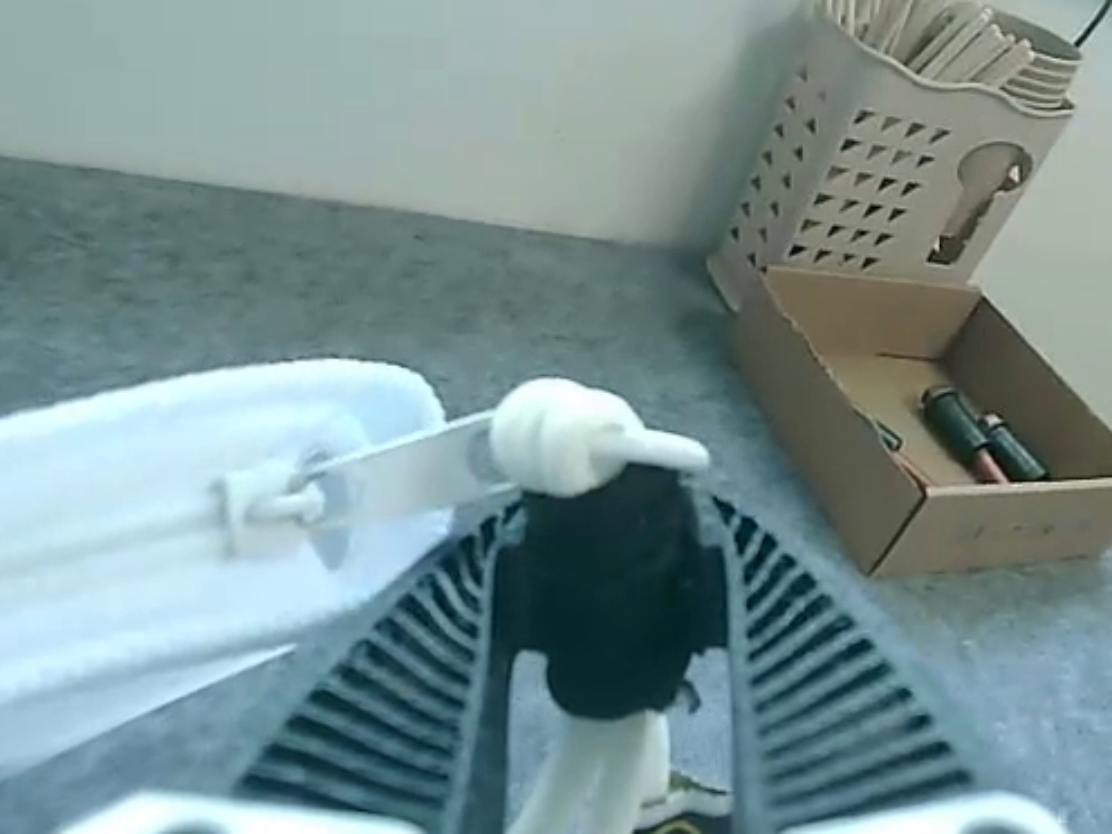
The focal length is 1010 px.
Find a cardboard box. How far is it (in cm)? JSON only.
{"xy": [879, 341], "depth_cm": 57.5}
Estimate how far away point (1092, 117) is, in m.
0.635
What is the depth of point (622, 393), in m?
0.456
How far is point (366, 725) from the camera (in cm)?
8.8
